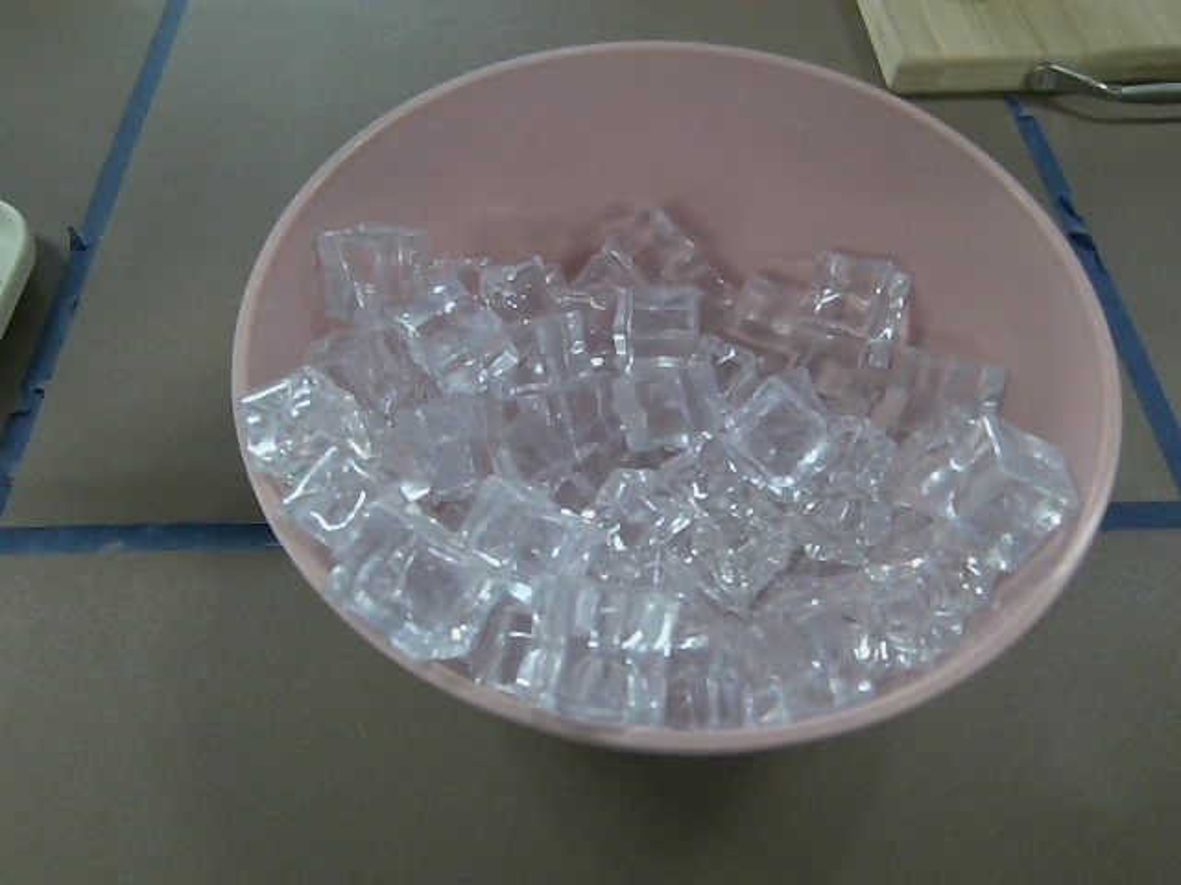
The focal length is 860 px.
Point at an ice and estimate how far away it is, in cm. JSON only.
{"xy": [371, 262], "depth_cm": 23.5}
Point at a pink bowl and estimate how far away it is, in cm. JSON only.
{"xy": [781, 161], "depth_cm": 26.1}
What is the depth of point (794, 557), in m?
0.219
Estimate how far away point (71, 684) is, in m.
0.252
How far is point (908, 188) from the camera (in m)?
0.242
